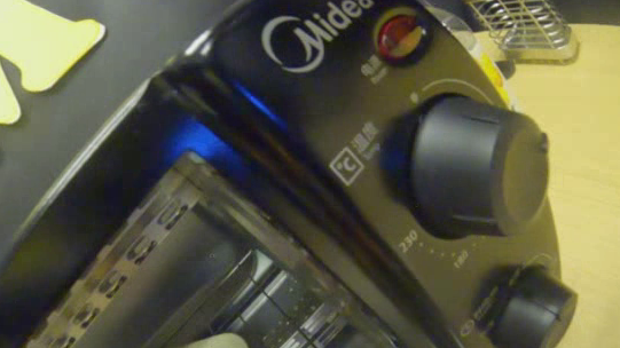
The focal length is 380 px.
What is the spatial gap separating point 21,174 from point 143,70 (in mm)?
236

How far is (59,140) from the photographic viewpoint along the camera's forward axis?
412mm

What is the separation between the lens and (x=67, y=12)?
1.396 feet

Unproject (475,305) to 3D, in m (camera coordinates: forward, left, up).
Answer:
(0.092, -0.050, -0.037)

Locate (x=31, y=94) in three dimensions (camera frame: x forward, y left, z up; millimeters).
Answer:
(400, 364, 154)

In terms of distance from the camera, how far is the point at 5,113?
15.04 inches

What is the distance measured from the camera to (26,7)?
0.400 m

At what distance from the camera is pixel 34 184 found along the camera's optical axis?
392 millimetres

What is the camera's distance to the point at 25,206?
383 mm

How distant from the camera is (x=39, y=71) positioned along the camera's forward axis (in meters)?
0.406

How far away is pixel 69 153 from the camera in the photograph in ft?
1.362

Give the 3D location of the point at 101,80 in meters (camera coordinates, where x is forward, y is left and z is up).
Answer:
(0.440, 0.268, 0.163)

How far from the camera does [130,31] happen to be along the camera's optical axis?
0.459 metres
